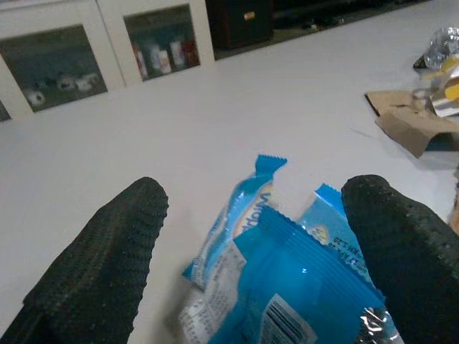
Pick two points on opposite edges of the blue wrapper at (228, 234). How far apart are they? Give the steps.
Physical size: about 8.5 cm
Edge pixels: (198, 285), (275, 156)
Size in the image = sqrt((275 - 198)^2 + (285 - 156)^2) = 150 px
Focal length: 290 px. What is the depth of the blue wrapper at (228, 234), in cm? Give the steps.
Depth = focal length * physical size / size in the image = 290 * 8.5 / 150 = 16.4 cm
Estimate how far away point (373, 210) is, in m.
0.083
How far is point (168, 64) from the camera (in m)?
1.056
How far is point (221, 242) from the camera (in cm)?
15.3
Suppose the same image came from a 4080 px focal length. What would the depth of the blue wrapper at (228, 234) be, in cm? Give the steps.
Depth = focal length * physical size / size in the image = 4080 * 8.5 / 150 = 231.2 cm
